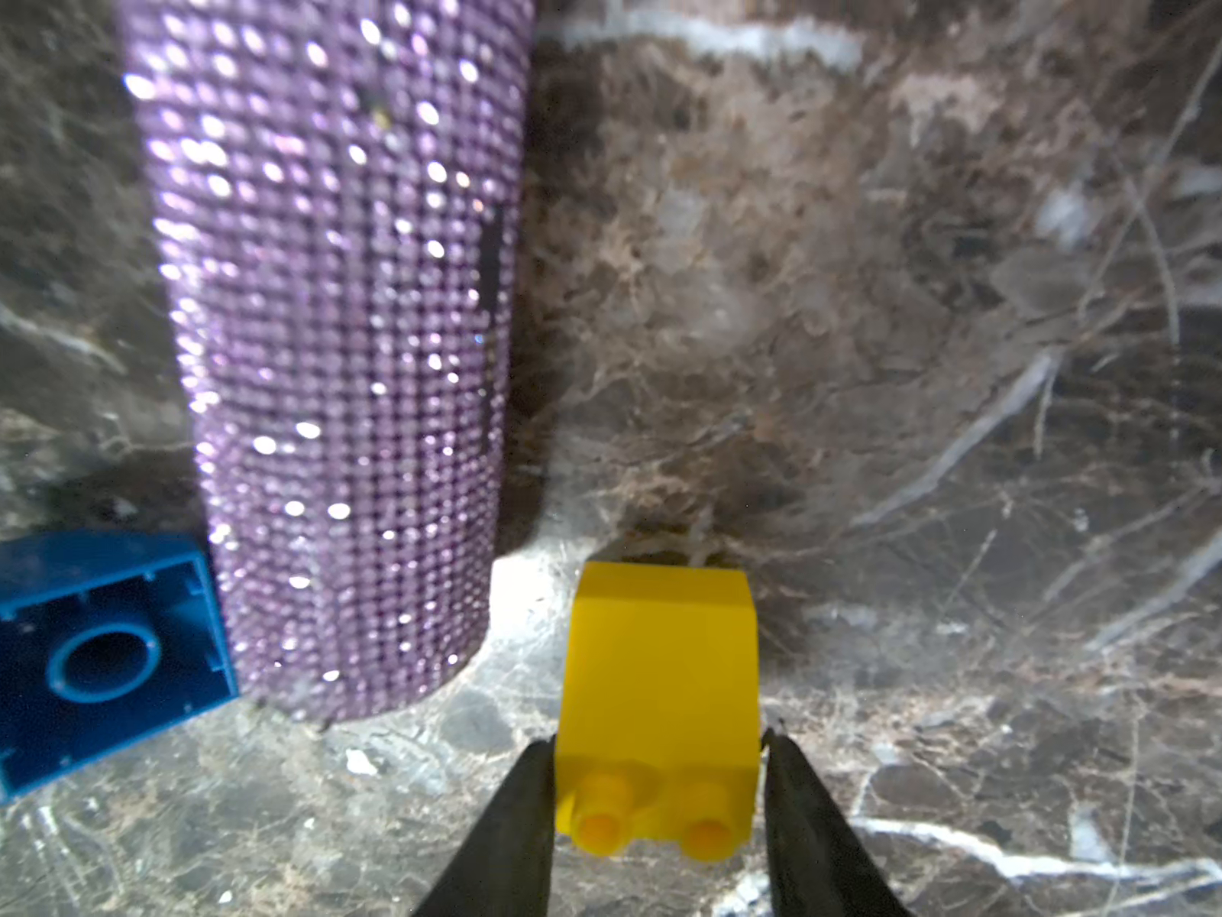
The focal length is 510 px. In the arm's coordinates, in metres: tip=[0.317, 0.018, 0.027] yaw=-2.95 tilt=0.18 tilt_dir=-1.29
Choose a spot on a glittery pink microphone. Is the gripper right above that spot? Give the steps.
Glittery pink microphone: at (340, 343)
Going straight down, the gripper lands at: (655, 765)
Error right in the picture ~ -0.033 m
Error up in the picture ~ 0.073 m
Picture right, in the arm's axes = (cos(yaw), sin(yaw)) = (cos(-2.95), sin(-2.95)) = (-0.982, -0.190)
Picture up, in the arm's axes = (-sin(yaw), cos(yaw)) = (0.190, -0.982)
Move = error right * picture right + error up * picture up = -0.033 * (-0.982, -0.190) + 0.073 * (0.190, -0.982) = (0.046, -0.065) m
Goal = tip + move = (0.317, 0.018) + (0.046, -0.065) = (0.363, -0.047) m
Distance to move = sqrt(0.046**2 + (-0.065)**2) = 0.080 m
Lined up (within 0.02 m)? 0.080 >= 0.02, so no
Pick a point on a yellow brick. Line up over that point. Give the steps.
Yellow brick: at (661, 692)
Going straight down, the gripper lands at: (655, 765)
Error right in the picture ~ 0.001 m
Error up in the picture ~ 0.019 m
Picture right, in the arm's axes = (cos(yaw), sin(yaw)) = (cos(-2.95), sin(-2.95)) = (-0.982, -0.190)
Picture up, in the arm's axes = (-sin(yaw), cos(yaw)) = (0.190, -0.982)
Move = error right * picture right + error up * picture up = 0.001 * (-0.982, -0.190) + 0.019 * (0.190, -0.982) = (0.003, -0.019) m
Goal = tip + move = (0.317, 0.018) + (0.003, -0.019) = (0.320, -0.001) m
Distance to move = sqrt(0.003**2 + (-0.019)**2) = 0.019 m
Already lined up (within 0.02 m)? 0.019 < 0.02, so yes
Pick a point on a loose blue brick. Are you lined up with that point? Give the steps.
Loose blue brick: at (78, 660)
Going straight down, the gripper lands at: (655, 765)
Error right in the picture ~ -0.103 m
Error up in the picture ~ 0.019 m
Picture right, in the arm's axes = (cos(yaw), sin(yaw)) = (cos(-2.95), sin(-2.95)) = (-0.982, -0.190)
Picture up, in the arm's axes = (-sin(yaw), cos(yaw)) = (0.190, -0.982)
Move = error right * picture right + error up * picture up = -0.103 * (-0.982, -0.190) + 0.019 * (0.190, -0.982) = (0.105, 0.001) m
Goal = tip + move = (0.317, 0.018) + (0.105, 0.001) = (0.422, 0.019) m
Distance to move = sqrt(0.105**2 + 0.001**2) = 0.105 m
Lined up (within 0.02 m)? 0.105 >= 0.02, so no
